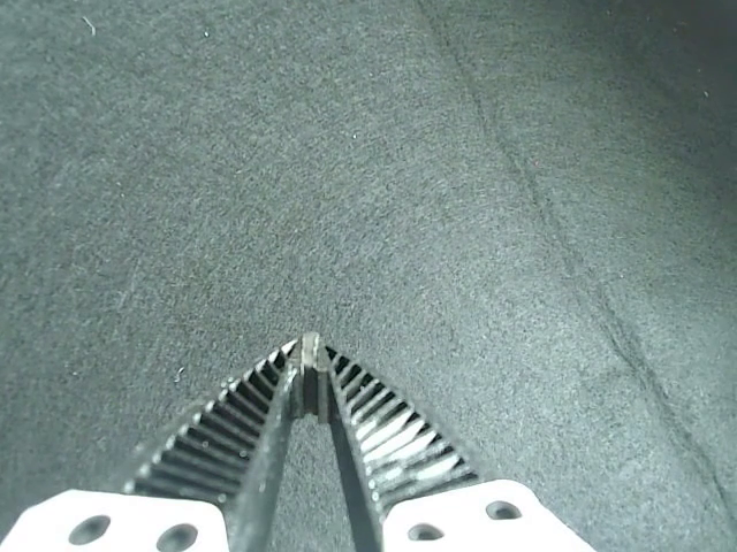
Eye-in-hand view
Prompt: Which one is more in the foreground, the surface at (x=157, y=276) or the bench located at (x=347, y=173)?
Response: the surface at (x=157, y=276)

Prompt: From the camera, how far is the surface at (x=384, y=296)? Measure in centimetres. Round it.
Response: approx. 19 centimetres

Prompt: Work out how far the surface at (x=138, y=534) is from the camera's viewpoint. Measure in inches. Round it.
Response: approx. 3 inches

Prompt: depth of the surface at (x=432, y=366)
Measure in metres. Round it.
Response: approx. 0.18 metres

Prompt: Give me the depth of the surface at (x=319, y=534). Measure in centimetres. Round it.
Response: approx. 15 centimetres

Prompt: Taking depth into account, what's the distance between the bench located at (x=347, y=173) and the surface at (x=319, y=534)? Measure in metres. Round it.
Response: approx. 0.13 metres

